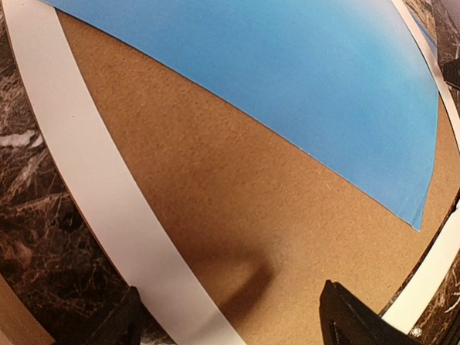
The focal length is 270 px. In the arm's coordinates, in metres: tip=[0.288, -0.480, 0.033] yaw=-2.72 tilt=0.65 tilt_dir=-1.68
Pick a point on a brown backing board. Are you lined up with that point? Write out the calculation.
Brown backing board: pixel (264, 223)
Where the gripper would land if lowered straight down: (219, 289)
Offset right in the image ≈ 0.022 m
Offset up in the image ≈ 0.029 m
Image right, in the arm's axes = (cos(yaw), sin(yaw)) = (cos(-2.72), sin(-2.72)) = (-0.912, -0.409)
Image up, in the arm's axes = (-sin(yaw), cos(yaw)) = (0.409, -0.912)
Move = offset right × image right + offset up × image up = 0.022 × (-0.912, -0.409) + 0.029 × (0.409, -0.912) = (-0.008, -0.035) m
Goal = tip + move = (0.288, -0.480) + (-0.008, -0.035) = (0.280, -0.515) m
Length of the move = √((-0.008)² + (-0.035)²) = 0.036 m
Lined up (within 0.02 m)? 0.036 ≥ 0.02, so no
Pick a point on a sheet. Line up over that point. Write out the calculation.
Sheet: pixel (315, 55)
Where the gripper would land if lowered straight down: (219, 289)
Offset right in the image ≈ 0.058 m
Offset up in the image ≈ 0.119 m
Image right, in the arm's axes = (cos(yaw), sin(yaw)) = (cos(-2.72), sin(-2.72)) = (-0.912, -0.409)
Image up, in the arm's axes = (-sin(yaw), cos(yaw)) = (0.409, -0.912)
Move = offset right × image right + offset up × image up = 0.058 × (-0.912, -0.409) + 0.119 × (0.409, -0.912) = (-0.004, -0.132) m
Goal = tip + move = (0.288, -0.480) + (-0.004, -0.132) = (0.284, -0.612) m
Length of the move = √((-0.004)² + (-0.132)²) = 0.132 m
Lined up to begin with (within 0.02 m)? 0.132 ≥ 0.02, so no
